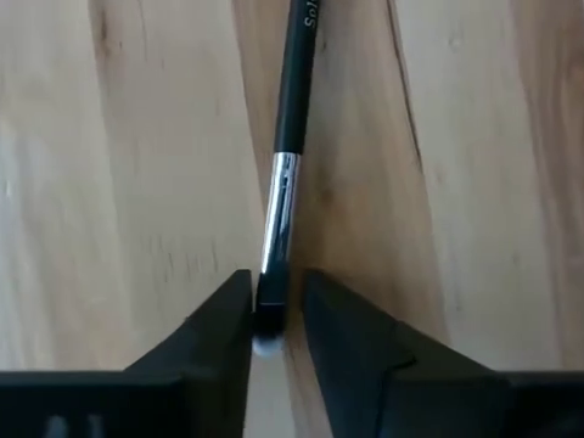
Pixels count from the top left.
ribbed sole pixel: not in frame
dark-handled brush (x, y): (281, 183)
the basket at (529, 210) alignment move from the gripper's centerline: basket not found
